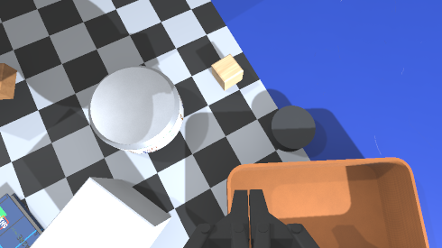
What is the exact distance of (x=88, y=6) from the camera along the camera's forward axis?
0.989 ft

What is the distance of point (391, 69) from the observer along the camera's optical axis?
0.280m

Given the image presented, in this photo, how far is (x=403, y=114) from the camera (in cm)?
26.5

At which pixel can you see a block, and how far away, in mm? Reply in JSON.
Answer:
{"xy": [226, 72], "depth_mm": 252}

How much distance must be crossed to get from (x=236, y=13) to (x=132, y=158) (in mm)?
211

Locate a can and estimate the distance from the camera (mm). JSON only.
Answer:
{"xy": [136, 109], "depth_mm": 231}

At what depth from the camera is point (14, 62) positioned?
0.283m

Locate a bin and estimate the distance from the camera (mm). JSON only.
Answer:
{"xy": [345, 221], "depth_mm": 232}

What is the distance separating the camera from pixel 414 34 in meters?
0.292

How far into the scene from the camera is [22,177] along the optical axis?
0.250 m

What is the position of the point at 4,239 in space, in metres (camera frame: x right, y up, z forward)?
(-0.192, -0.104, 0.227)

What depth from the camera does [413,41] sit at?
0.950ft

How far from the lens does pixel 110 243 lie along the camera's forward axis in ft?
0.575

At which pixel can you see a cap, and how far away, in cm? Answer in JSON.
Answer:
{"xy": [291, 128], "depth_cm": 23.8}

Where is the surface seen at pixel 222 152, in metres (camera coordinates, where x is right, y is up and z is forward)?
(0.003, -0.031, 0.254)
